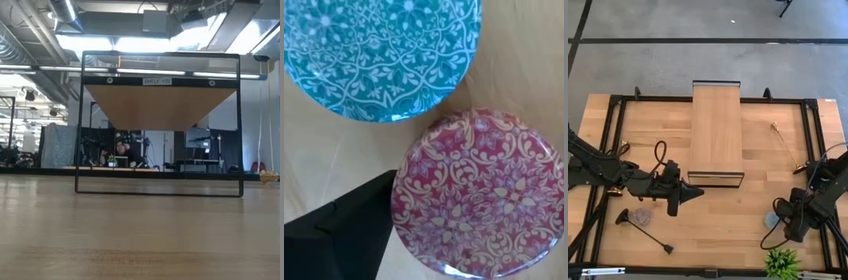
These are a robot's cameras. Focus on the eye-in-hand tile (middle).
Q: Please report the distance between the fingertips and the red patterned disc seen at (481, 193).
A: 0.03 meters
